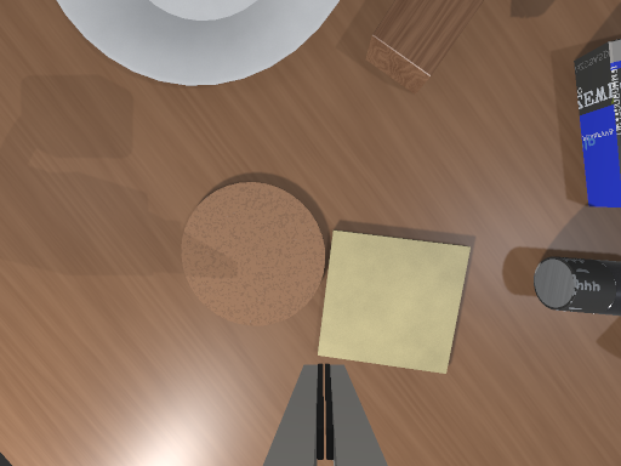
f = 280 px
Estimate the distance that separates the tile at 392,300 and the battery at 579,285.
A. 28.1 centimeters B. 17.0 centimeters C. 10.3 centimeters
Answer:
C.
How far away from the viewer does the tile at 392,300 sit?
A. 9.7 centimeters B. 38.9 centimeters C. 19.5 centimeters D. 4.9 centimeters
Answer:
C.
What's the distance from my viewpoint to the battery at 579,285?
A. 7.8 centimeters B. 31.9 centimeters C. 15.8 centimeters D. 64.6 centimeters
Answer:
C.
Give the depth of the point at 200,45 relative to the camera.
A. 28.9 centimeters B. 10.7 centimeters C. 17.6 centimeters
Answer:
C.
